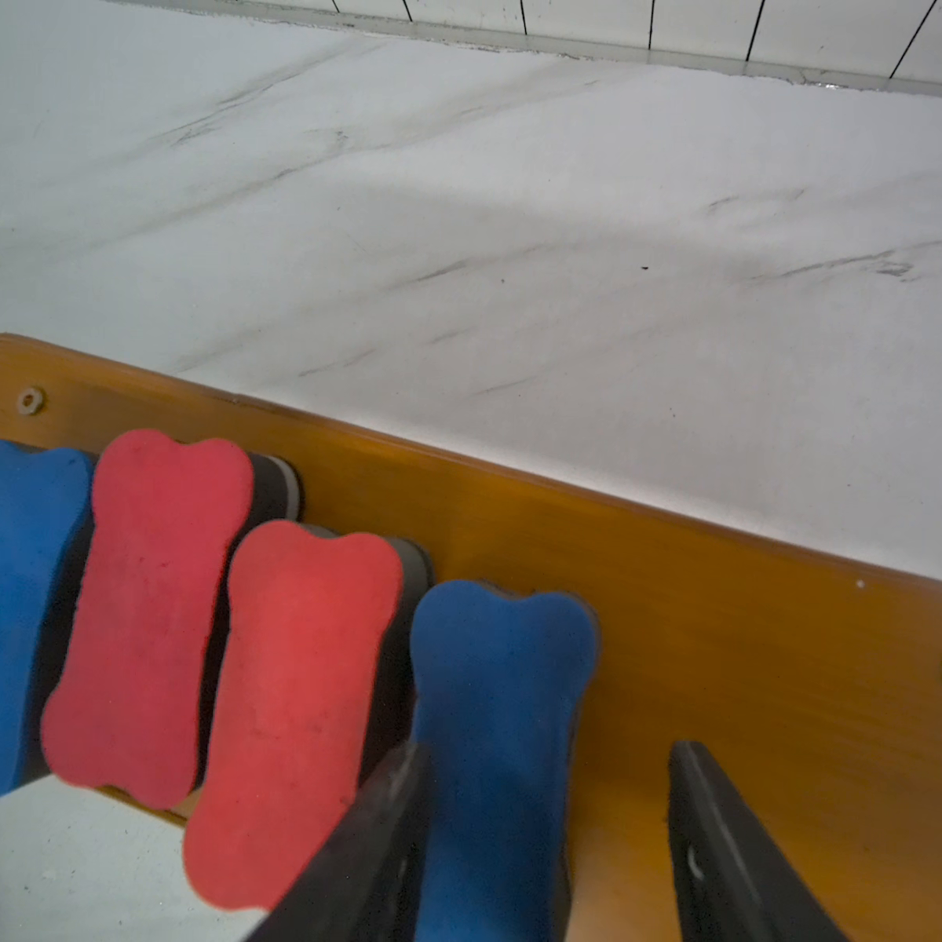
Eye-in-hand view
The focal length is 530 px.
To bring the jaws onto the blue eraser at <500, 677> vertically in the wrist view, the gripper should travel 1.1 centimetres up.
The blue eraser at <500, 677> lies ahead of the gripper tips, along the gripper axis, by 1.0 centimetres.
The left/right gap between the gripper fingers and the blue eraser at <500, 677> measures 1.0 centimetres left.
